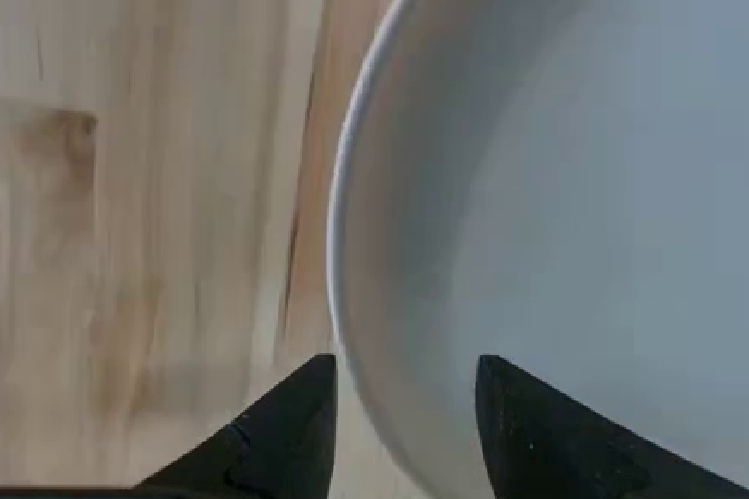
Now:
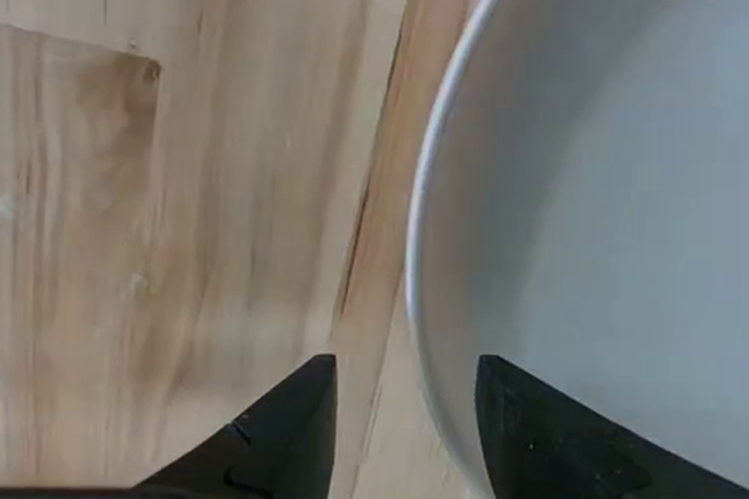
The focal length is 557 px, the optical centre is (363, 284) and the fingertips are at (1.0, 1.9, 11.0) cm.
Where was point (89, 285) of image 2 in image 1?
[45, 322]
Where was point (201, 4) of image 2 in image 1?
[129, 59]
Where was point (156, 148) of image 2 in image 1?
[98, 194]
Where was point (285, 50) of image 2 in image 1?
[209, 95]
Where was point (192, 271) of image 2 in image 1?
[141, 304]
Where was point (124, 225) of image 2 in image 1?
[74, 263]
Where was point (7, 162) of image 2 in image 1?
out of view
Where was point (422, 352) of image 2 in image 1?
[357, 366]
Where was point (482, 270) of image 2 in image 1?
[404, 271]
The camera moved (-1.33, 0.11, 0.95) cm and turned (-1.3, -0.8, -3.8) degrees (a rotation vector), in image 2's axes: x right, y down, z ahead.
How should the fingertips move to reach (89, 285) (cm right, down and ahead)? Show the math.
Same point in image 1: (45, 322)
Lens distortion: small
Without the rotation = (45, 322) rotated by (1.3, 0.8, 3.8) degrees = (54, 288)
Shift in x = 54 - 89 = -35 px
Pixels from centre = 54 - 363 = -309 px
Depth = (focal length * move right - pixels from centre * move ahead) / shift = (557 * (-1.33) - (-309) * 0.95) / (-35) = (-740.81 - (-293.55)) / (-35) = -447.26 / (-35) = 12.8 cm
Right of the camera = (x - centre x) * depth / focal length = (89 - 363) * 12.8 / 557 = -6.3 cm
Down from the camera = (y - centre y) * depth / focal length = (285 - 284) * 12.8 / 557 = 0.0 cm
Offset = (right, down, depth) - fingertips = (-6.3, 0.0, 12.8) - (1.0, 1.9, 11.0) = (-7.3, -1.9, 1.8) cm
Would closing now pinch that exact spot? no
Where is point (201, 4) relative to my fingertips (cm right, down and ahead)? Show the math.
Same point in image 1: (129, 59)
Lens distortion: small
Without the rotation = (129, 59) rotated by (1.3, 0.8, 3.8) degrees = (152, 31)
Shift in x = 152 - 201 = -49 px
Pixels from centre = 152 - 363 = -211 px
Depth = (focal length * move right - pixels from centre * move ahead) / shift = (557 * (-1.33) - (-211) * 0.95) / (-49) = (-740.81 - (-200.45)) / (-49) = -540.36 / (-49) = 11.0 cm
Right of the camera = (x - centre x) * depth / focal length = (201 - 363) * 11.0 / 557 = -3.2 cm
Down from the camera = (y - centre y) * depth / focal length = (4 - 284) * 11.0 / 557 = -5.5 cm
Offset = (right, down, depth) - fingertips = (-3.2, -5.5, 11.0) - (1.0, 1.9, 11.0) = (-4.2, -7.4, 0.0) cm
Would closing now pinch that exact spot? no
